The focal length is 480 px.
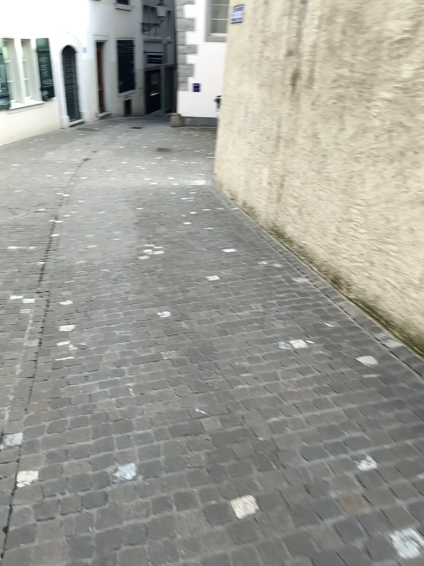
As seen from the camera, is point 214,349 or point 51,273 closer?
point 214,349

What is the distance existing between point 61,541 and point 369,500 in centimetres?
116

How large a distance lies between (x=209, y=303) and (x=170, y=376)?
1110 mm

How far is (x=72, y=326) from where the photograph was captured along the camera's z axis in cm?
349

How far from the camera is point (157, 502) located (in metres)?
1.91

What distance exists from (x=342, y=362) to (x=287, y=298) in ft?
3.43

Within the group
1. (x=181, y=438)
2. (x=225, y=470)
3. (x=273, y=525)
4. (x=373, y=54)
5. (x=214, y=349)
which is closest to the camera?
(x=273, y=525)

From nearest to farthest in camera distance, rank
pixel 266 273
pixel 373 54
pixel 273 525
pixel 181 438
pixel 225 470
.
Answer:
pixel 273 525
pixel 225 470
pixel 181 438
pixel 373 54
pixel 266 273

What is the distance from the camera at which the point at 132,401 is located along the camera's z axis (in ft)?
8.44

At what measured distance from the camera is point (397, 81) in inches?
122

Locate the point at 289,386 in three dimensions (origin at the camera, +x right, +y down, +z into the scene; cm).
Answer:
(43, 57, 268)

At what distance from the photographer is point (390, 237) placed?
127 inches

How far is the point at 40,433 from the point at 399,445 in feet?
5.49

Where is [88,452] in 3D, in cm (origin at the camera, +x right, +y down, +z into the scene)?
(-56, 76, 220)

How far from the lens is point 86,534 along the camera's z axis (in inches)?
69.6

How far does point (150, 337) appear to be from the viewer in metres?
3.30

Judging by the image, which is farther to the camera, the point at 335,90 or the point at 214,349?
the point at 335,90

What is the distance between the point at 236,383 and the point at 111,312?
1.38 m

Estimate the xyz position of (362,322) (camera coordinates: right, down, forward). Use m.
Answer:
(1.08, 0.28, 3.48)

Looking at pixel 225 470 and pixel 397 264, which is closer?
pixel 225 470

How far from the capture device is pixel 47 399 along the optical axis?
261cm

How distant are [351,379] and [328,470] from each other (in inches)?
31.1

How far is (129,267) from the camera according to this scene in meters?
4.66
